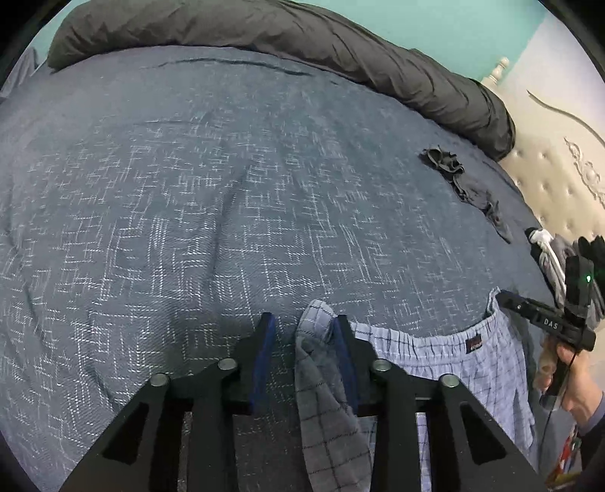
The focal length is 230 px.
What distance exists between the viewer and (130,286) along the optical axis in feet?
0.331

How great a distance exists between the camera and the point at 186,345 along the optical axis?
10.0 cm

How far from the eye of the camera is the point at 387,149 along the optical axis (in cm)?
31.5

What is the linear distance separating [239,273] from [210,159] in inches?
4.07

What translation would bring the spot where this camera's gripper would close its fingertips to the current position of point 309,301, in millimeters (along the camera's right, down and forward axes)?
(4, -9, 7)

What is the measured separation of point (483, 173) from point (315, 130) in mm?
654

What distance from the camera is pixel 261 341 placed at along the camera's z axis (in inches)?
3.66

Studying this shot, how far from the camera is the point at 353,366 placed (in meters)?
0.081

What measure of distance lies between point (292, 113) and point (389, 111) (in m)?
0.343

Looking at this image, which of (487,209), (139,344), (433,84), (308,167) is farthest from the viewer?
(433,84)

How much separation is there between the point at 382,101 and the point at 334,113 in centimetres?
29.3

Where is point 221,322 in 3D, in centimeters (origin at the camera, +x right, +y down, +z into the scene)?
(-4.2, 3.3, 11.3)

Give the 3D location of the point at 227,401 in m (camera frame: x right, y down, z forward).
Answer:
(-0.024, 0.045, 0.060)

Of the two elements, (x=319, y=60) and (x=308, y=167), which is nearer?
(x=308, y=167)

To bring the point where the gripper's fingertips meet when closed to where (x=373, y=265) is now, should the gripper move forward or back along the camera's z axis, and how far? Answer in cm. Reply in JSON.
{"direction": "forward", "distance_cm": 4.2}

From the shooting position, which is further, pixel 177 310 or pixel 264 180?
pixel 264 180

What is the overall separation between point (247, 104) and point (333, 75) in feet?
1.307

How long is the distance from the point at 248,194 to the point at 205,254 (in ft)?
0.195

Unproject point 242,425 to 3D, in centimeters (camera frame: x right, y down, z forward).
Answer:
(-3.0, 8.2, 8.9)

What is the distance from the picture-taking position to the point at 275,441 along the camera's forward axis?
9.0cm

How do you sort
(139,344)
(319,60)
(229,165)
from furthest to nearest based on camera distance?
(319,60)
(229,165)
(139,344)

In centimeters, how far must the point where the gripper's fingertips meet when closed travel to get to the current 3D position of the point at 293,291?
1.7

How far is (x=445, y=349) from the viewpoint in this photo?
0.161 m

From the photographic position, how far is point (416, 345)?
0.154 metres

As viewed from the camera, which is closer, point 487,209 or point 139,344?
point 139,344

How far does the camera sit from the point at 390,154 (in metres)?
0.310

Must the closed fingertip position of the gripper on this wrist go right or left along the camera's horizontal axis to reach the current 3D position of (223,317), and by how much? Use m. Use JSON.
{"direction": "left", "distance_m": 0.042}
